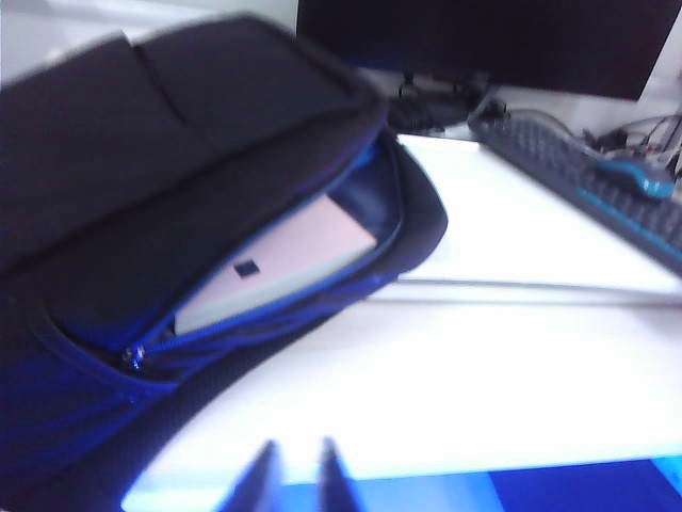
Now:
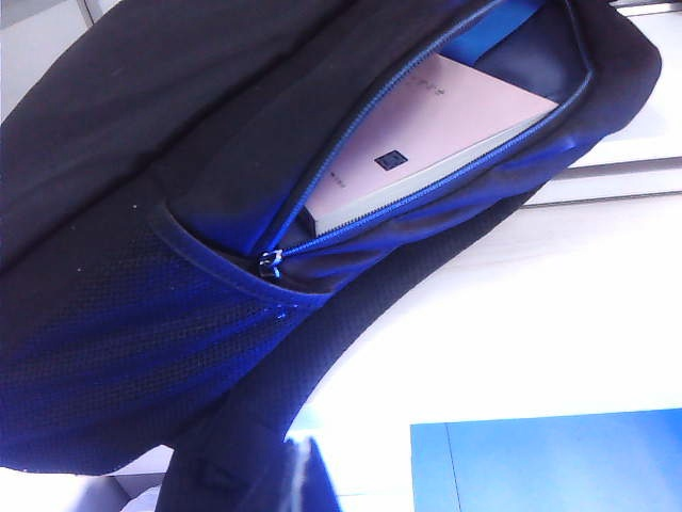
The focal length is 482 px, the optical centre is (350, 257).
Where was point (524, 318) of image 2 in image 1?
[337, 400]
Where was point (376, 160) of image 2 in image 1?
[235, 267]
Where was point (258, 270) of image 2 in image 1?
[120, 364]
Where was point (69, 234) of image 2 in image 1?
out of view
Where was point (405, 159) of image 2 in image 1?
[258, 270]
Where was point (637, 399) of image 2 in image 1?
[406, 469]
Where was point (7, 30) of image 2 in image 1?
out of view
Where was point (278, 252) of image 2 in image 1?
[140, 351]
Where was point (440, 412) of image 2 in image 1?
hidden
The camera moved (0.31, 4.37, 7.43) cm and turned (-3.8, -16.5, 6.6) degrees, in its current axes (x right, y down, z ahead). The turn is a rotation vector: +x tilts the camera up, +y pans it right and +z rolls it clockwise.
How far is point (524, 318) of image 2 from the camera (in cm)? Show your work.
In image 1: (337, 400)
Lens distortion: small
With the camera's turn undone = (337, 400) rotated by (3.8, 16.5, -6.6) degrees = (493, 363)
Disparity in y = 363 - 318 = 45 px
Pixels from centre = 363 - 257 = 106 px
Depth = (focal length * move down - pixels from centre * move ahead) / disparity = (482 * 4.37 - 106 * 7.43) / 45 = (2106.34 - 787.58) / 45 = 1318.76 / 45 = 29.3 cm
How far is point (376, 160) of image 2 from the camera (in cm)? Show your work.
In image 1: (235, 267)
Lens distortion: small
With the camera's turn undone = (235, 267) rotated by (3.8, 16.5, -6.6) degrees = (376, 240)
Disparity in y = 240 - 160 = 80 px
Pixels from centre = 240 - 257 = -17 px
Depth = (focal length * move down - pixels from centre * move ahead) / disparity = (482 * 4.37 - (-17) * 7.43) / 80 = (2106.34 - (-126.31)) / 80 = 2232.65 / 80 = 27.9 cm
